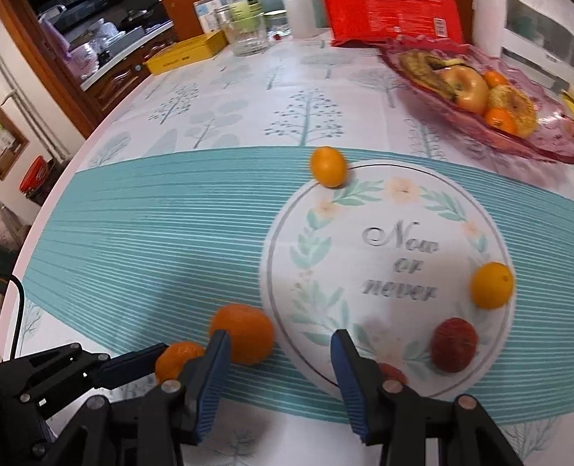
which is nearer, the worktop at (236, 112) or the red fruit at (452, 345)
the red fruit
Find the real distance, not the image one, between point (426, 214) and the worktop at (236, 112).
approximately 10.1 inches
Say the depth of the yellow box at (189, 54).
approximately 19.0 inches
Depth of point (346, 44) from the viewer?
approximately 15.6 inches
Distance between the red fruit at (452, 345) and the yellow box at (189, 54) please
approximately 26.9 inches
Depth estimate for point (143, 158), please.
approximately 12.0 inches
Quick sanity check: point (359, 233) more than 20 inches out from the camera? (yes/no)
no
depth from camera for point (426, 214)
approximately 7.6 inches
